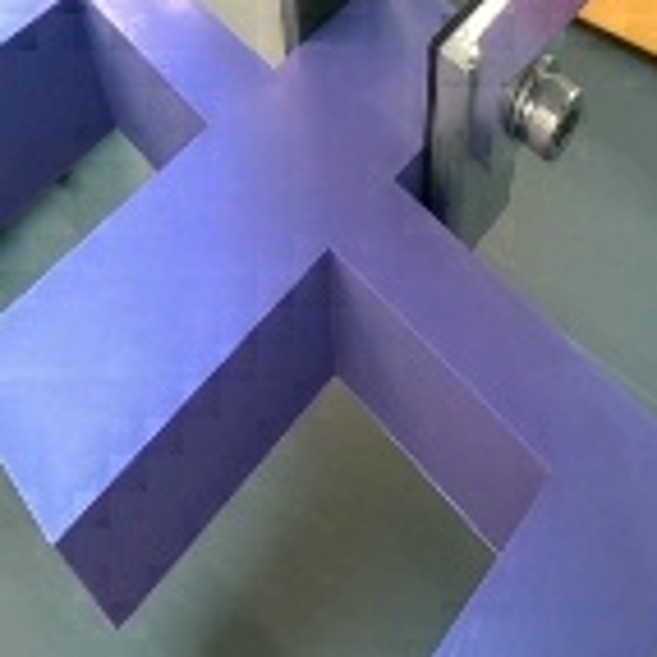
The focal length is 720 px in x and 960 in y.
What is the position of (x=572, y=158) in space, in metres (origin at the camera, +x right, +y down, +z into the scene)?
(0.084, -0.044, 0.243)

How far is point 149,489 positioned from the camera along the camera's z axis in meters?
0.114

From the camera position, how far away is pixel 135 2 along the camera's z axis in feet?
0.494

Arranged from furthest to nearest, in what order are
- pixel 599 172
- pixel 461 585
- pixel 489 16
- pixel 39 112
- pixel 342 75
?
pixel 599 172 → pixel 461 585 → pixel 39 112 → pixel 342 75 → pixel 489 16

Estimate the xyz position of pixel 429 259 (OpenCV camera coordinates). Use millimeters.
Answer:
(17, -9, 119)

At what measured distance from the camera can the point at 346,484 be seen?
0.202 metres

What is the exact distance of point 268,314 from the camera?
0.117 m

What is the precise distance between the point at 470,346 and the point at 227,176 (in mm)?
49

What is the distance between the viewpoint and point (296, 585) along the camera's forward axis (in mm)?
191

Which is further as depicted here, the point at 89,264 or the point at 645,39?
the point at 645,39

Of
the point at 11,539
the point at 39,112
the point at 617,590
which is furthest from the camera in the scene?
the point at 11,539

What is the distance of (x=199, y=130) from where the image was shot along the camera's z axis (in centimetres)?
13.9

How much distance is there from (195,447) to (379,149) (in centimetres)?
5.1

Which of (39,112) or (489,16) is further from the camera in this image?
(39,112)

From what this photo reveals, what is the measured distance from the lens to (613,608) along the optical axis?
0.094 meters

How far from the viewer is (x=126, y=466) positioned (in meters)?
0.107

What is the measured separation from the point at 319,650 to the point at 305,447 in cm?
4.4

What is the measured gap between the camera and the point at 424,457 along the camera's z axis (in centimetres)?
13.2

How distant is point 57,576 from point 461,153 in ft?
0.472

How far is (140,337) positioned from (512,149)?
0.072 meters

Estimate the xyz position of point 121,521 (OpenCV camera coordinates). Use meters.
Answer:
(-0.032, 0.022, 0.113)

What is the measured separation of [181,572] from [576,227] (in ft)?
0.476

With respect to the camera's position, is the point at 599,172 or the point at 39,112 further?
the point at 599,172
